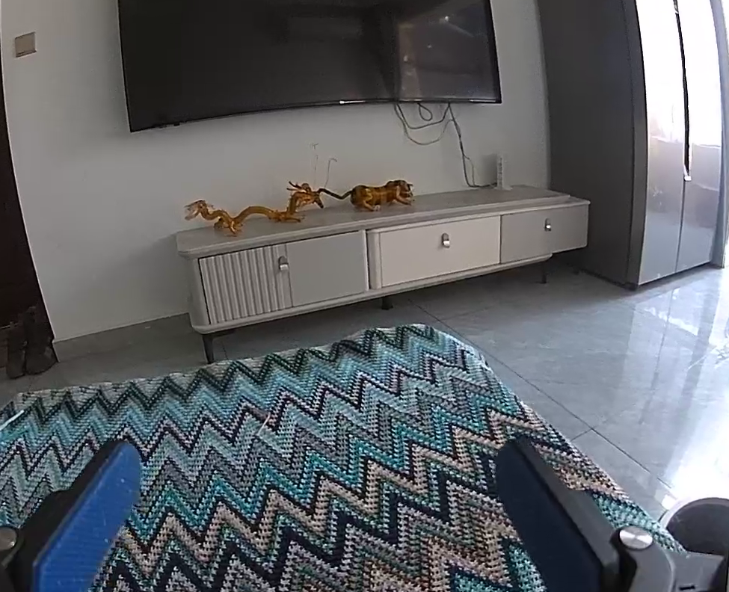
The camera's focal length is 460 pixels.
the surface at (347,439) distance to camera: 0.41 m
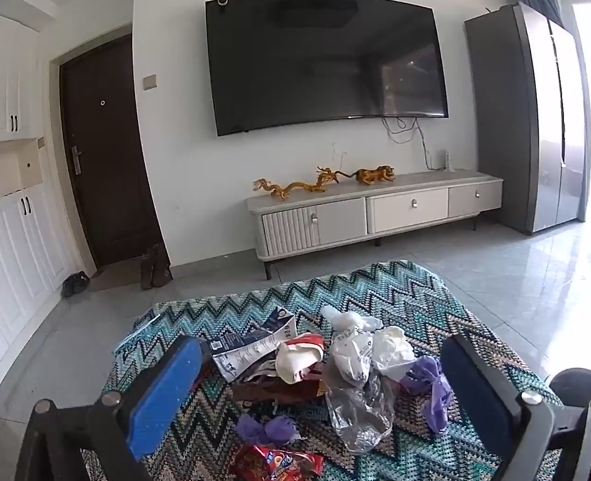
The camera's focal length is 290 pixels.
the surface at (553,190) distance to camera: 1.47 m
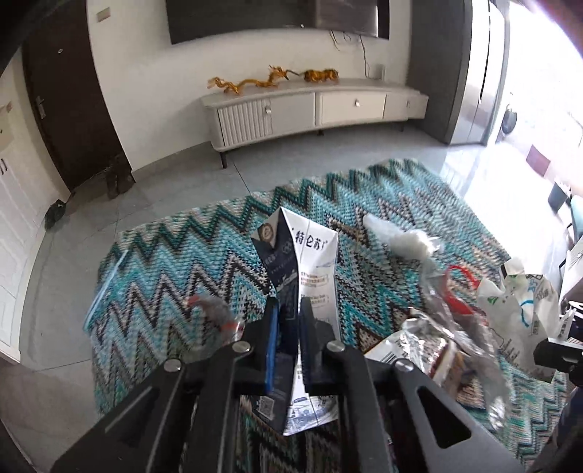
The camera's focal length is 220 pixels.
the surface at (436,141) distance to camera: 1.54 m
